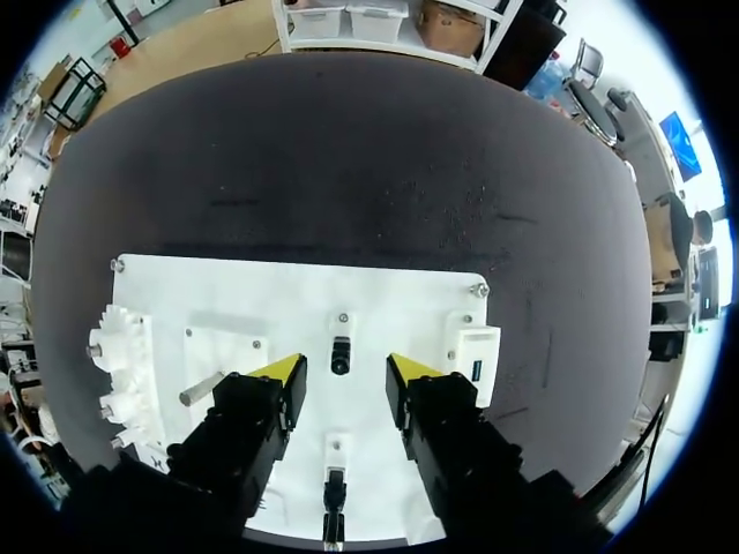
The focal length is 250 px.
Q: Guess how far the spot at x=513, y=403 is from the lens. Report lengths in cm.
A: I'd say 14.4 centimeters.
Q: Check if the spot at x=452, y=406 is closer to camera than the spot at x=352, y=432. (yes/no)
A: yes
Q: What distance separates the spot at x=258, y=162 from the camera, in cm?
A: About 15.6 centimeters.
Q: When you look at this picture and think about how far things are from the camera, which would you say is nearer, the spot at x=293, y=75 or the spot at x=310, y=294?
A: Pretty sure it's the spot at x=310, y=294.
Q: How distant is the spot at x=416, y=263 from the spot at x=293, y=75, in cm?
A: I get 20.0 centimeters.
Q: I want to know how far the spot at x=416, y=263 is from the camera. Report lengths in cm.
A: Estimated at 15.2 centimeters.
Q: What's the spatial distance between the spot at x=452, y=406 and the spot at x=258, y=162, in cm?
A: My estimate is 18.4 centimeters.
